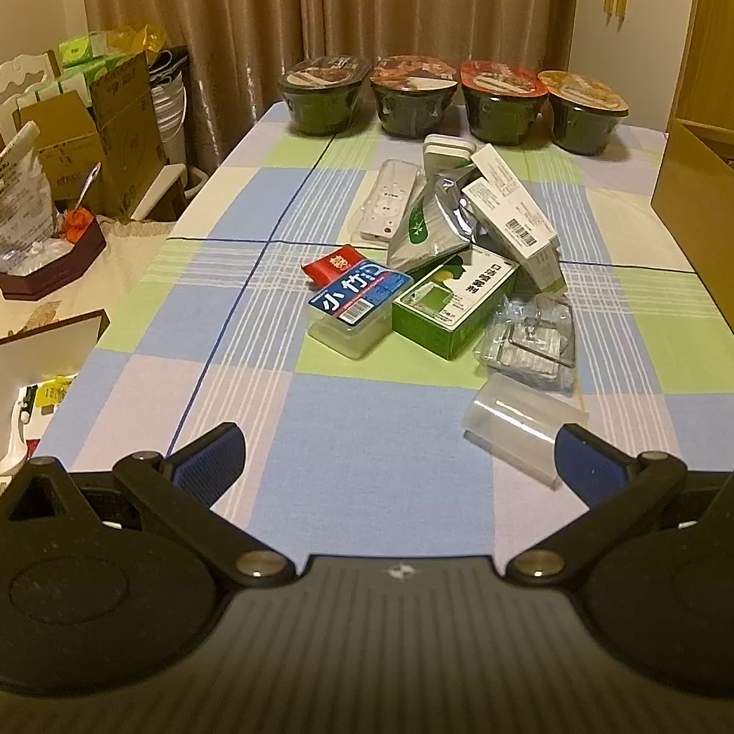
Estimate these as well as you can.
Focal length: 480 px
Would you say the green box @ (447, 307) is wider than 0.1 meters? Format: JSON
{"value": false}

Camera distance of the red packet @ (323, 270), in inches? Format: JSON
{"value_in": 16.3}

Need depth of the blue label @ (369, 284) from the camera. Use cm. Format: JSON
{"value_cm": 38.1}

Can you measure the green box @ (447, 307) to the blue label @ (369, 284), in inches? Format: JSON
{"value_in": 2.6}

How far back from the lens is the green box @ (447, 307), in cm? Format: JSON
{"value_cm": 36.3}

